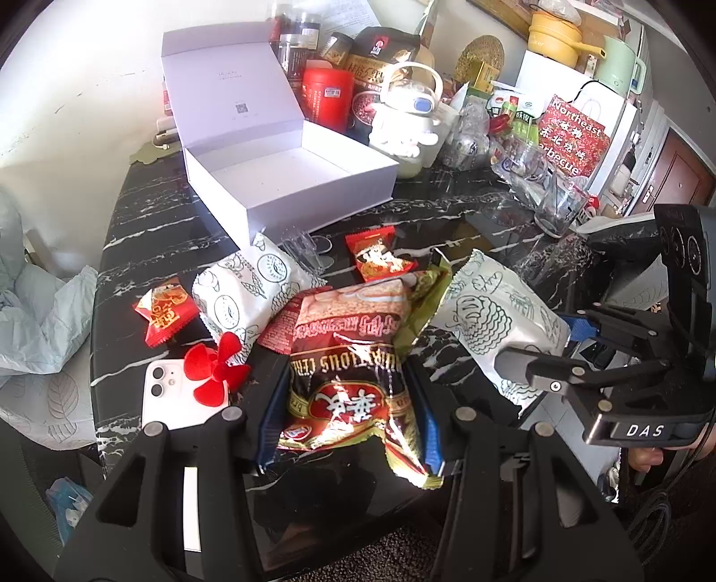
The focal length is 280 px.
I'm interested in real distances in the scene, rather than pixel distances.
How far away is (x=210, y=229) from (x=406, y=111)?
12.53 inches

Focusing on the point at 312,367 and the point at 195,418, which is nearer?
the point at 312,367

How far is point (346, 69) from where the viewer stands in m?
0.492

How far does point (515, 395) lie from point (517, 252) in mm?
302

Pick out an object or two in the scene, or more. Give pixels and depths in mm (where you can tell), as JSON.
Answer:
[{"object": "red flower charm", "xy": [220, 367], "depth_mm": 160}, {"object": "white box", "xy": [291, 179], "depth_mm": 376}, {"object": "small clear cup", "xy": [309, 250]}, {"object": "red-and-gold cereal packet", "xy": [349, 367], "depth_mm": 84}, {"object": "white phone", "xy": [178, 393], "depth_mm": 160}, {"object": "black marble table", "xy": [448, 224], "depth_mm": 367}]

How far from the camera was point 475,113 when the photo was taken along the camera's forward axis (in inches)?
16.21

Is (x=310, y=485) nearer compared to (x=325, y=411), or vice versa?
(x=325, y=411)

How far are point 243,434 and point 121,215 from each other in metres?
0.399

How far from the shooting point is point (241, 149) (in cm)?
38.4

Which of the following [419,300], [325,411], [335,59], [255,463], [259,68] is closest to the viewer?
[255,463]

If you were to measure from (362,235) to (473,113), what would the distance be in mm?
376

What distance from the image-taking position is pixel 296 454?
0.158 meters

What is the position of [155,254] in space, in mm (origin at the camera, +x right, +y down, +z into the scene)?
(-217, -37, 252)

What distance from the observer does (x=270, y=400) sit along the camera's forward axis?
0.082 metres

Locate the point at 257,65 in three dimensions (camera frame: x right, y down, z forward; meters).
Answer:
(-0.172, -0.412, 0.367)

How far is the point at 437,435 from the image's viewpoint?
69 millimetres

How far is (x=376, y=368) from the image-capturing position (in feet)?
0.267

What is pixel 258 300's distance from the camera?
19.3cm
